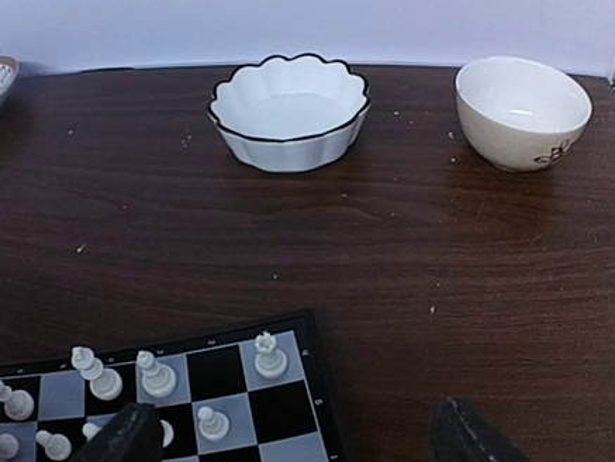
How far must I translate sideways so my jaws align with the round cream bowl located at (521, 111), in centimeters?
Close to 20.7 centimeters right.
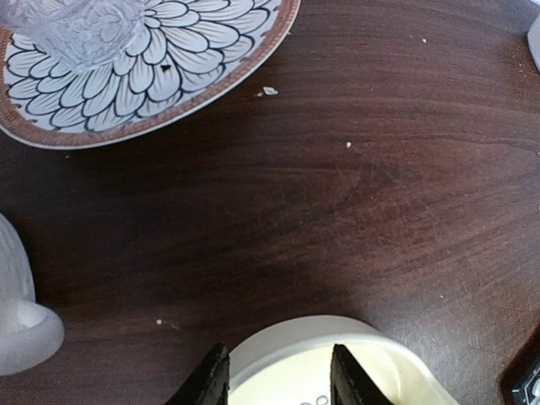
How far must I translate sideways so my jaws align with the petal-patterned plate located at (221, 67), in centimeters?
Close to 3.1 centimeters left.
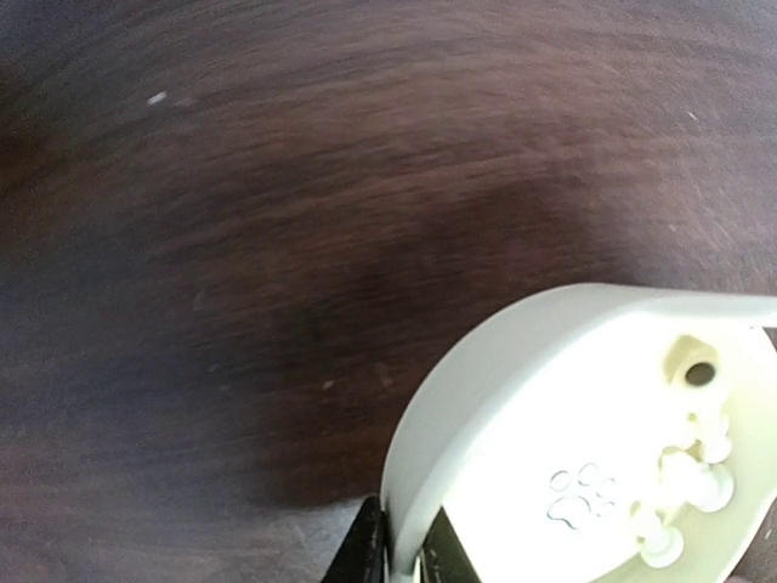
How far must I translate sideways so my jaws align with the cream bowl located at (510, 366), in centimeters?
Close to 1.9 centimeters right.
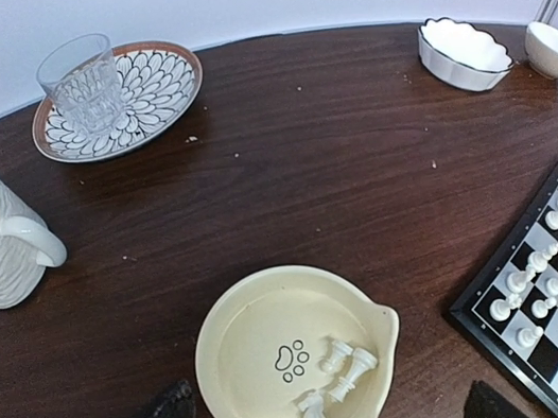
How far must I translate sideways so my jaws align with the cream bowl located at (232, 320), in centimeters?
Close to 7.0 centimeters left.
